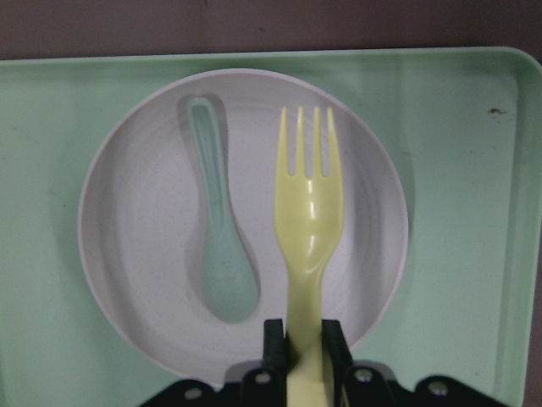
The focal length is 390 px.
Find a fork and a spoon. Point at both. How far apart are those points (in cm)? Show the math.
Fork: pixel (309, 201), depth ~ 16.1 cm
Spoon: pixel (229, 280), depth ~ 26.0 cm
Difference across the image ~ 6.7 cm
Depth difference = 26.0 - 16.1 = 9.9 cm
Distance = sqrt(difference across the image**2 + depth difference**2) = sqrt(6.7**2 + 9.9**2) = 12.0 cm
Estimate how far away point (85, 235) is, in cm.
23.5
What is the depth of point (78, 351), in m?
0.272
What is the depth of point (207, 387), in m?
0.109
